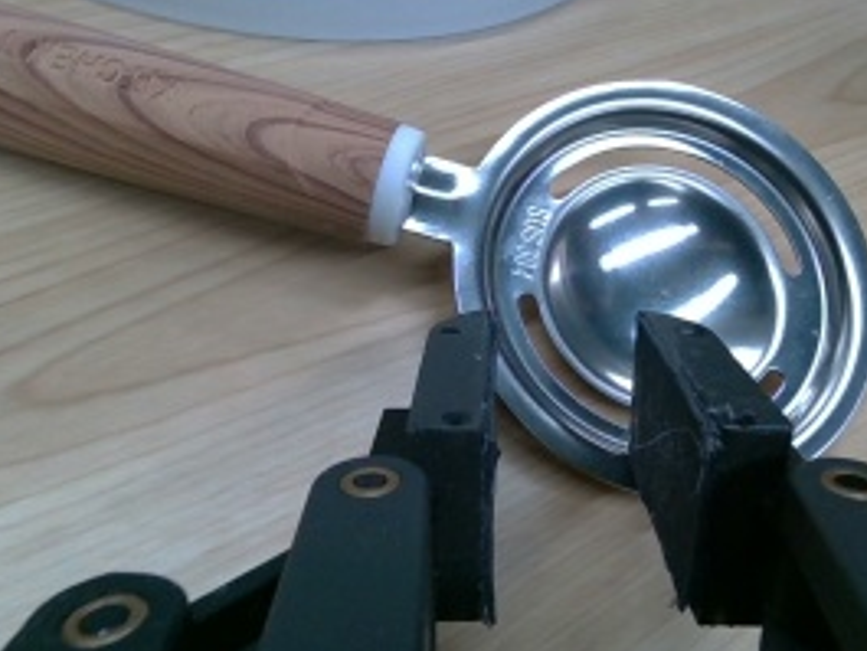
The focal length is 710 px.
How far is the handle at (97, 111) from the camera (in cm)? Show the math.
Real size ≈ 2.0 cm
Edge pixels: (81, 169), (118, 40)
Size in pixels = √((118 − 81)² + (169 − 40)²) = 134 px
Depth = focal length × real size ÷ size in pixels = 710 × 2.0 ÷ 134 = 10.6 cm
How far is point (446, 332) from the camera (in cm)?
8.9
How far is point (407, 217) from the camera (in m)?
0.106
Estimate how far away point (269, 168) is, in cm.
10.6
